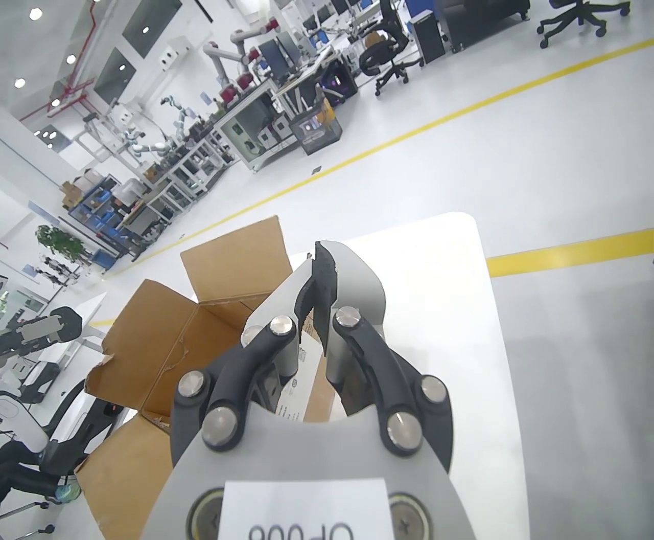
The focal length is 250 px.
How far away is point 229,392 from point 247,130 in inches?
148.44

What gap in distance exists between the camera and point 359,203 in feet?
5.284

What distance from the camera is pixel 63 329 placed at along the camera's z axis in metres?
0.385

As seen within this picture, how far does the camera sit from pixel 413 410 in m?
0.061

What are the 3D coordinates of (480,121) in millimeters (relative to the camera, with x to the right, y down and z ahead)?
(1004, -869, 1423)

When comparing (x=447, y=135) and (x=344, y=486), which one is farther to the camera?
(x=447, y=135)

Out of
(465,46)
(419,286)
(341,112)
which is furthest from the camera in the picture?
(341,112)

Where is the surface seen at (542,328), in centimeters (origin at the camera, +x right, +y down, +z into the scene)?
(73.0, 21.1, 73.8)

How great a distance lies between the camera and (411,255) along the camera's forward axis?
431mm

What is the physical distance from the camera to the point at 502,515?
207 millimetres

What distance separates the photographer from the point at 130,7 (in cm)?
360.3

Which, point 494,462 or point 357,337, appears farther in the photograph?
point 494,462

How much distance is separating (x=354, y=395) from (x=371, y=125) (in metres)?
2.466

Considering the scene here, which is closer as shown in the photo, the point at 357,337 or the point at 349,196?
the point at 357,337

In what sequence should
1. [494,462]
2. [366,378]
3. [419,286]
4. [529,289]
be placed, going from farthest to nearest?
[529,289] → [419,286] → [494,462] → [366,378]

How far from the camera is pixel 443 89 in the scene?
1.845 m

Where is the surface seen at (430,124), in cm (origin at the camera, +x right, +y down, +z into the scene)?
(80.6, -98.6, 167.9)

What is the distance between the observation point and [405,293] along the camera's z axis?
0.400 m

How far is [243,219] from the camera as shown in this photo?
249.9 centimetres

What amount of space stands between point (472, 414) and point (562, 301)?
0.787 m

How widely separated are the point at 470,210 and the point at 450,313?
100.2 centimetres

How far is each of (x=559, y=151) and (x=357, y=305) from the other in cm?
154.0

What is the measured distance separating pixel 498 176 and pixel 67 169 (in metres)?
6.429
